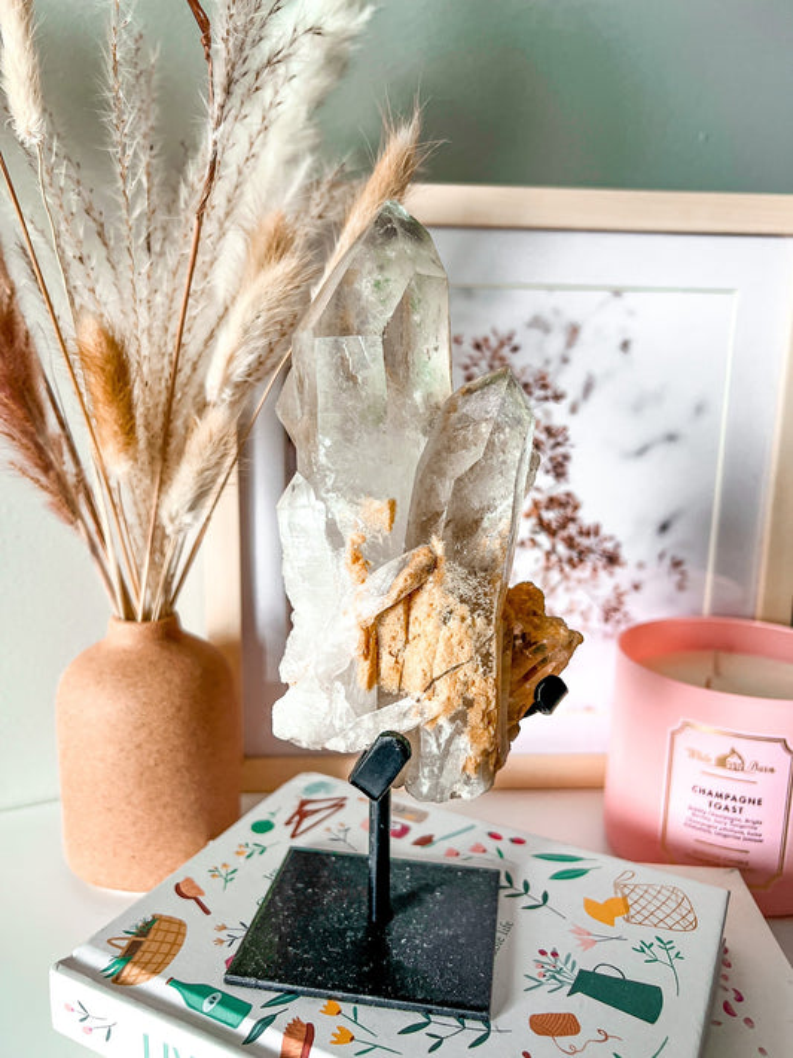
distance from camera to the metal stand rod at (380, 860)?
19.4in
Can you tell me whether the raw quartz crystal at (406, 529) or the terracotta vase at (146, 753) is closer to the camera?
The raw quartz crystal
Looking at this photo, what's the depth of the black metal stand at (380, 915)?
19.3in
For point (457, 735) and point (255, 197), which is farther from the camera?
Point (255, 197)
is the dried bunny tail grass at (261, 311) closer than 13in to the camera
No
How far does the camera sit from point (186, 408)?
21.7in
Any idea how far the dried bunny tail grass at (261, 311) is from the metal stand rod at (380, 860)?
8.2in
